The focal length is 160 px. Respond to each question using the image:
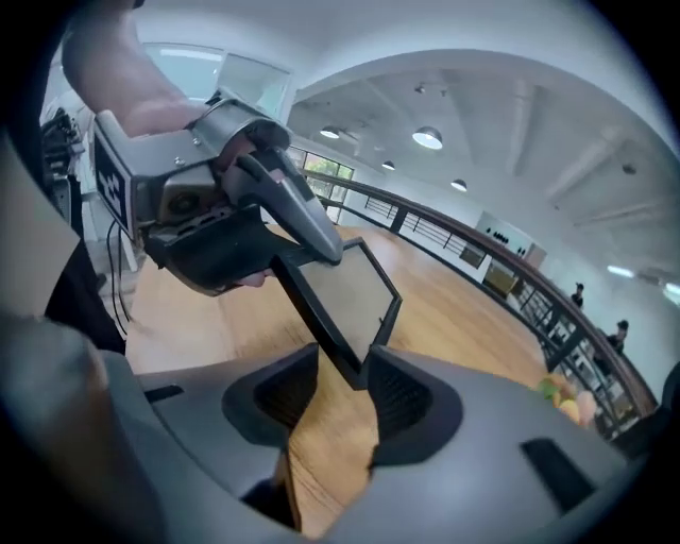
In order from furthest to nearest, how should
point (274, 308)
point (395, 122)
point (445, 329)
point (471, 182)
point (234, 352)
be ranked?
point (471, 182), point (395, 122), point (445, 329), point (274, 308), point (234, 352)

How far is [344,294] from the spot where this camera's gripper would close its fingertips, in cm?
4.6

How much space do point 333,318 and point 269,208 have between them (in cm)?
10.0

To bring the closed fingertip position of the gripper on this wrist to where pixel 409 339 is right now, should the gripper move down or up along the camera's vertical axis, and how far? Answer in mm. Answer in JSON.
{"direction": "down", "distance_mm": 71}

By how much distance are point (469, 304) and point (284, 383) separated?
59.8 cm

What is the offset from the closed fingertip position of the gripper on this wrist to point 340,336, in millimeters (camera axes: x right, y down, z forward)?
(6, 0, 13)

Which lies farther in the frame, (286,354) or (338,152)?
(338,152)

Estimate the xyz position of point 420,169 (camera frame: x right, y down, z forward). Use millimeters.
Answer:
(2688, -3388, 4665)

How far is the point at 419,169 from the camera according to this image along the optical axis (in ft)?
15.383

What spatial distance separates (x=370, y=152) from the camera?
15.477 feet

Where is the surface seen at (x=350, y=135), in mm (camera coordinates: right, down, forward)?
(250, -3927, 3940)

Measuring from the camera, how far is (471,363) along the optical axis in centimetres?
23.4

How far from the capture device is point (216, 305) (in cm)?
19.1

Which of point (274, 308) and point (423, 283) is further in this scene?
point (423, 283)

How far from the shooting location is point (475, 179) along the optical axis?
11.626 ft

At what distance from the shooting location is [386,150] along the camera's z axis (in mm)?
4642

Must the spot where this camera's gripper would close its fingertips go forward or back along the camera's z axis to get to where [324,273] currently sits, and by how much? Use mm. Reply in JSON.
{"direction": "forward", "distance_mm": 29}

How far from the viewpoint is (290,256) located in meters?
0.121

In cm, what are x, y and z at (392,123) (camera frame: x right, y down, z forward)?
(133.3, -378.7, 324.8)

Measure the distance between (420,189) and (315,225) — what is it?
6.371 m

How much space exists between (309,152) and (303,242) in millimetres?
5684

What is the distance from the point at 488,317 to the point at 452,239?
18.483 ft

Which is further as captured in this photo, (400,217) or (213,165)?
(400,217)

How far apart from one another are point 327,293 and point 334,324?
25 mm

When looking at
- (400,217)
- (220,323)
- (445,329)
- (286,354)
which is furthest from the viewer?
(400,217)

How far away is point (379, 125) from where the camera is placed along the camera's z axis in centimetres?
350.2

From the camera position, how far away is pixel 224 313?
18.6 centimetres
